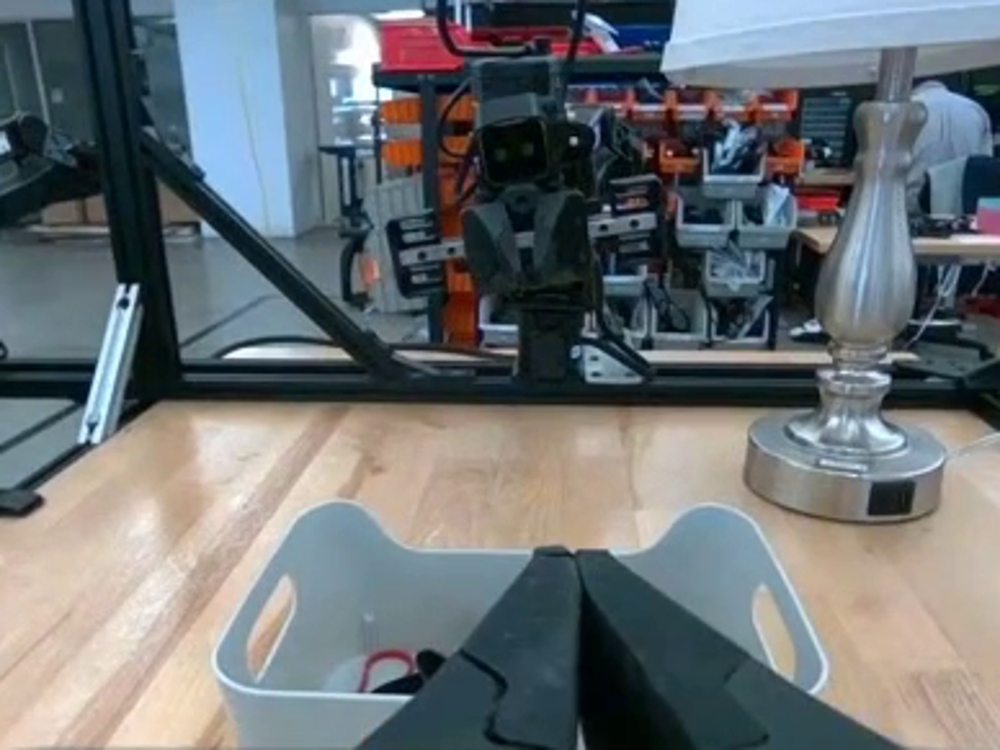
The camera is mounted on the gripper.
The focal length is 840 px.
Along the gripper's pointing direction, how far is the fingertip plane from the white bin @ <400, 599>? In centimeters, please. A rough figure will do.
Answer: 22
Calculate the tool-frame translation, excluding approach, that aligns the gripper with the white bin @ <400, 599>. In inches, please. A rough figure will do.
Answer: left 2 / down 5
